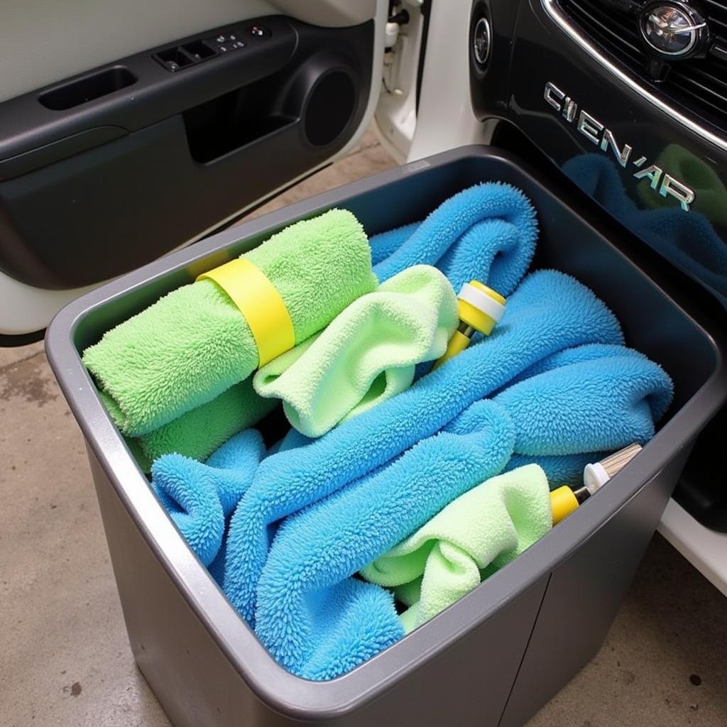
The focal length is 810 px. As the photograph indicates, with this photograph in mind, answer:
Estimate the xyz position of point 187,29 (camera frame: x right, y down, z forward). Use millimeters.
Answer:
(-166, -314, 757)

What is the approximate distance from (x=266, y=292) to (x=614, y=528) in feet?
0.85

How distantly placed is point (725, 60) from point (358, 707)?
1.26 feet

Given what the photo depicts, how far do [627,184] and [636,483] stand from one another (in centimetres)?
20

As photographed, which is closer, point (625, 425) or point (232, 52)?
point (625, 425)

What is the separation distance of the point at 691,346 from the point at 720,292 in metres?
0.06

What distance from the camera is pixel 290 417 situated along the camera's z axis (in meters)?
0.52

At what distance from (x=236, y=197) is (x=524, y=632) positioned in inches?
21.5

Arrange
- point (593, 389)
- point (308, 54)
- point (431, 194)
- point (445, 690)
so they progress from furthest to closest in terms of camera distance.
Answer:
1. point (308, 54)
2. point (431, 194)
3. point (593, 389)
4. point (445, 690)

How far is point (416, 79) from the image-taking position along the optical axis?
2.89ft

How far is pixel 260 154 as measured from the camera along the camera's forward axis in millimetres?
827

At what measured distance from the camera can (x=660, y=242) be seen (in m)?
0.52

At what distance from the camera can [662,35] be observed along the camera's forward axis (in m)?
0.45

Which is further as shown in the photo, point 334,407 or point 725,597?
point 725,597

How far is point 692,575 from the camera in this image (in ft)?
2.59

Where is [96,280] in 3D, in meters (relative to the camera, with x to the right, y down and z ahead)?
(-0.26, -0.08, 0.78)

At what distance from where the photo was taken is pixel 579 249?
624 mm

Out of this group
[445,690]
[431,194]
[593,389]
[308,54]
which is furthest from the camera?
[308,54]

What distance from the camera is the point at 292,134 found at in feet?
2.77

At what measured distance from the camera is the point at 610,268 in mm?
601

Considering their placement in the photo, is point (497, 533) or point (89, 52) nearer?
point (497, 533)

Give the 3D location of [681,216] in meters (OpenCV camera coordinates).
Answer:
(0.19, -0.09, 0.49)

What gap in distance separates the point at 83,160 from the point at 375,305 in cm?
31
